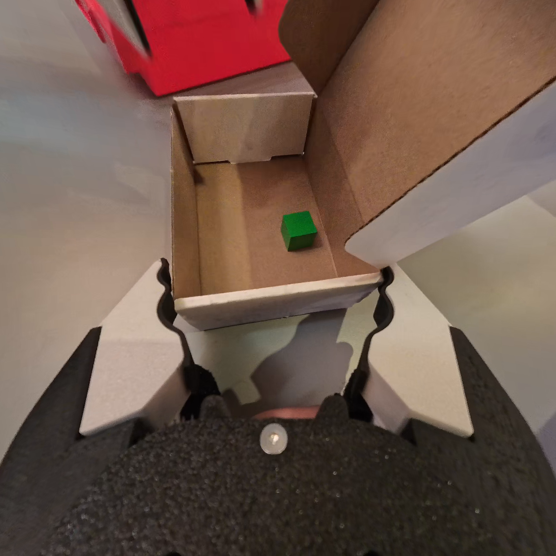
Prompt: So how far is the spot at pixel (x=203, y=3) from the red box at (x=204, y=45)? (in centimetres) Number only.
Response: 2.8

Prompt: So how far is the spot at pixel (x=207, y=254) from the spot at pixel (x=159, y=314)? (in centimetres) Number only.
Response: 9.2

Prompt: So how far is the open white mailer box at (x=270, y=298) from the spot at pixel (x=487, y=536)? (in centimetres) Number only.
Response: 9.0

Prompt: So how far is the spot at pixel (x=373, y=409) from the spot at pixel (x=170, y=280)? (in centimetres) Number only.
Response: 10.0

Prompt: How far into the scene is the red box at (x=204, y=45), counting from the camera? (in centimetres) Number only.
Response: 22.4

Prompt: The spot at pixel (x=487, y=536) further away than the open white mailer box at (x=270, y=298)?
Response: No

